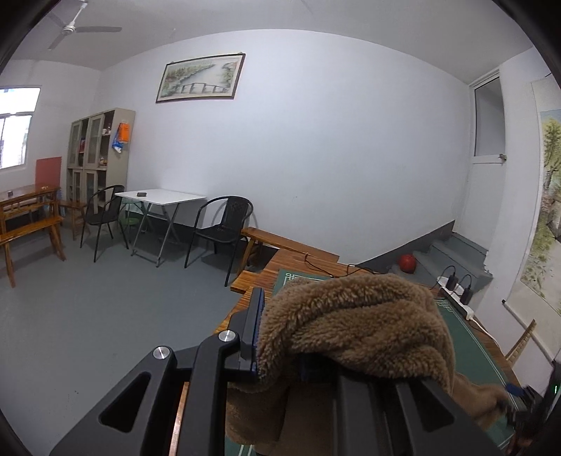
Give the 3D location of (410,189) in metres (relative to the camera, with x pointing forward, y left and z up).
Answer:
(1.920, -1.417, 0.522)

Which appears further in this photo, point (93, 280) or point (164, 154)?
point (164, 154)

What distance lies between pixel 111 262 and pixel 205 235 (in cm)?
112.6

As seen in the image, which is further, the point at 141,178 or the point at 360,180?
the point at 141,178

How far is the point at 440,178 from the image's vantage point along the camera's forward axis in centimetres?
181.2

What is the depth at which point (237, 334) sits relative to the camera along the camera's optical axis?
80 millimetres

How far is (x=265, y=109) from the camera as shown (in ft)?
6.474

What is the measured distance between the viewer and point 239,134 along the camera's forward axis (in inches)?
82.52

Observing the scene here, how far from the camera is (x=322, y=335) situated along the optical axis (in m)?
0.064

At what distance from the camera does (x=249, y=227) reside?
2308 mm

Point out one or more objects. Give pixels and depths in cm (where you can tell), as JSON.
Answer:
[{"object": "black chair", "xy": [224, 228], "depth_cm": 226.1}, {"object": "brown fleece garment", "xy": [354, 326], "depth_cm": 6.3}, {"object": "white folding table", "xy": [161, 198]}, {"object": "white power strip", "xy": [456, 298], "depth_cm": 67.5}, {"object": "green mat", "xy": [470, 337]}, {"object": "wooden tabletop", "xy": [281, 260], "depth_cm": 85.3}]

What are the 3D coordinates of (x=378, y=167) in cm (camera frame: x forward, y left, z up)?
(193.1, -103.6, 71.8)

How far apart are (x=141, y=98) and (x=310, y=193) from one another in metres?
2.730

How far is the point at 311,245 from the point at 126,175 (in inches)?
107.56

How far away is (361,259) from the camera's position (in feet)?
7.239

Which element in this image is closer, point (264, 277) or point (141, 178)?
point (264, 277)

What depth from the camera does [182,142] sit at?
222.9 cm

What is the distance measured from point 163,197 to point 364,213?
6.754 ft
